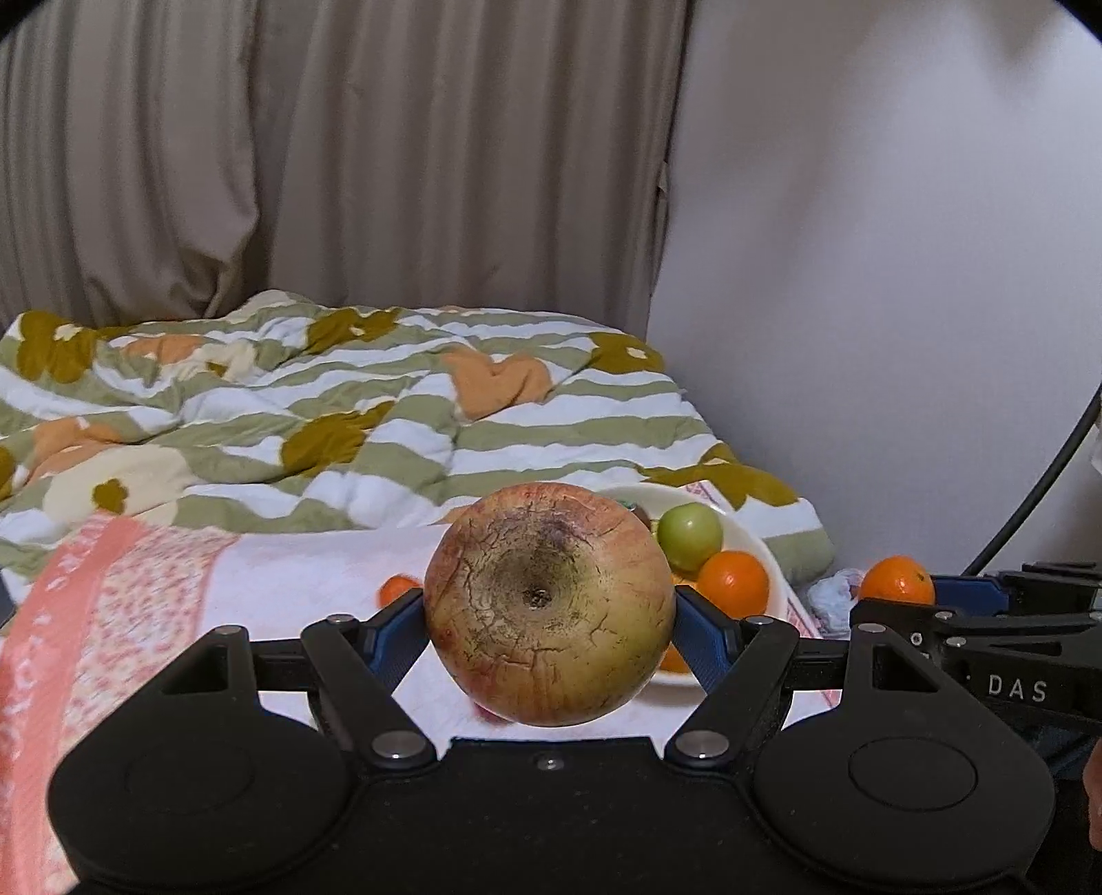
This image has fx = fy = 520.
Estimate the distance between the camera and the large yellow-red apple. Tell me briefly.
Roughly 0.120 metres.
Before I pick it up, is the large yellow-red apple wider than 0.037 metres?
yes
